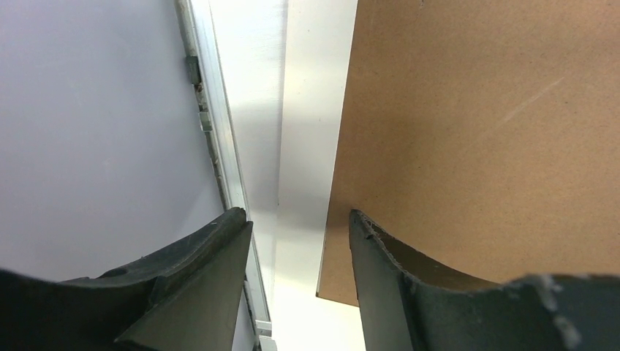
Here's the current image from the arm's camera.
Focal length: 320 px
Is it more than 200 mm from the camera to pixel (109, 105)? No.
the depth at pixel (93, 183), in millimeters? 128 mm.
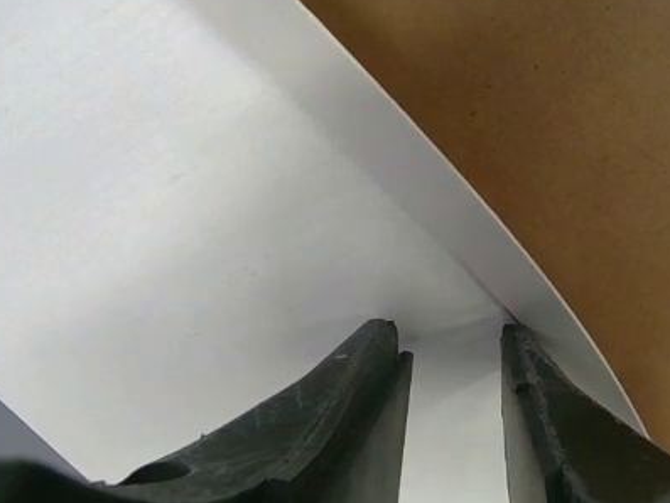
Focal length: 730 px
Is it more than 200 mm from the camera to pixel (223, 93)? No.
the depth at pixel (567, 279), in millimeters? 136 mm.
